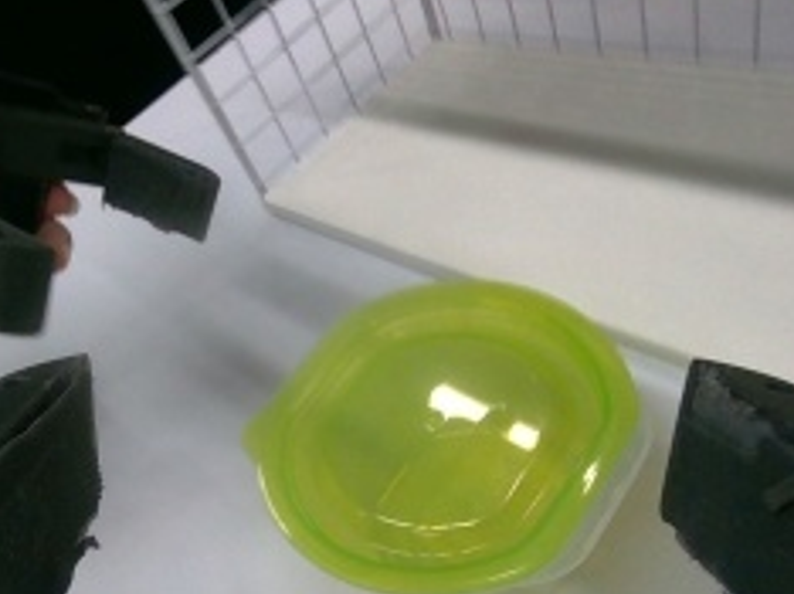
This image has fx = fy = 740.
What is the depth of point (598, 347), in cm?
20.0
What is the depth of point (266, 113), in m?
0.497
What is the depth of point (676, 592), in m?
0.213
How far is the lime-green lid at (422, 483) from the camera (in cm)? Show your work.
Real size: about 10.0 cm
Opposite edges: (344, 578), (567, 309)
Size in pixels = sqrt((567 - 344)^2 + (578 - 309)^2) = 349 px
Distance from the camera = focal length * real size / size in pixels = 740 * 10.0 / 349 = 21.2 cm
